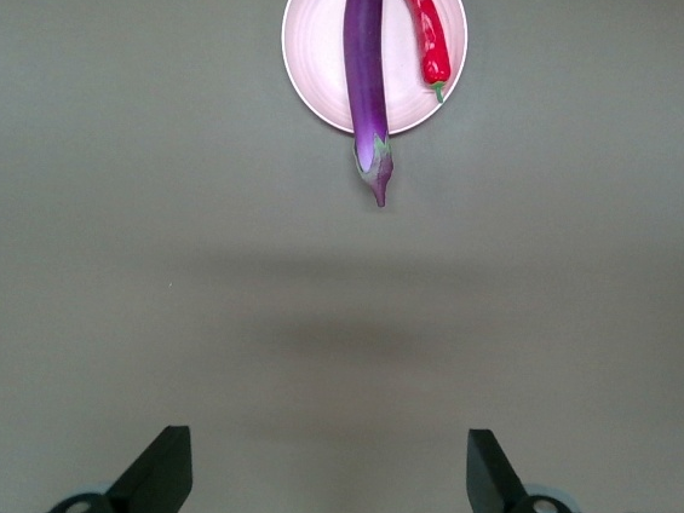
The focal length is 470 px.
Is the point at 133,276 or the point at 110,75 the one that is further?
the point at 133,276

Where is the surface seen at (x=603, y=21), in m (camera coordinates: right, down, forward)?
(0.288, -0.260, 0.504)

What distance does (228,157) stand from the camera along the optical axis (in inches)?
21.62

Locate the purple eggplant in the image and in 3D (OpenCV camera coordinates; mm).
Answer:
(368, 62), at (27, -196, 473)

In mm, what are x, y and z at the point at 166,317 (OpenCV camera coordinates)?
(-218, 76, 591)

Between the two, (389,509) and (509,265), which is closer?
(509,265)

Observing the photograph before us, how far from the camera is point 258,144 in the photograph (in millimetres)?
545

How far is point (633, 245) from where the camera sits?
54.8cm

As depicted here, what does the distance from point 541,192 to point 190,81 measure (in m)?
0.42

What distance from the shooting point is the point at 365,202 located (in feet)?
1.81

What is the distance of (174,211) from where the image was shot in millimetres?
564

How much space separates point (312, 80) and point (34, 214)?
0.37 m

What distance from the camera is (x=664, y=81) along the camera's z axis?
1.678 feet

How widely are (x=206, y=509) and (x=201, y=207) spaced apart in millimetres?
413

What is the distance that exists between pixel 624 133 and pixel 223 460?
2.108 feet

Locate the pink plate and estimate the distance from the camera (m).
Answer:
[316, 50], 0.517 m

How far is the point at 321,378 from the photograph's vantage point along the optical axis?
597mm

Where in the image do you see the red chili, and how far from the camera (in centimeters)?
(424, 24), 49.6 centimeters

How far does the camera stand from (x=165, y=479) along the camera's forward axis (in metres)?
0.13

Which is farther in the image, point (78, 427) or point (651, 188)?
point (78, 427)
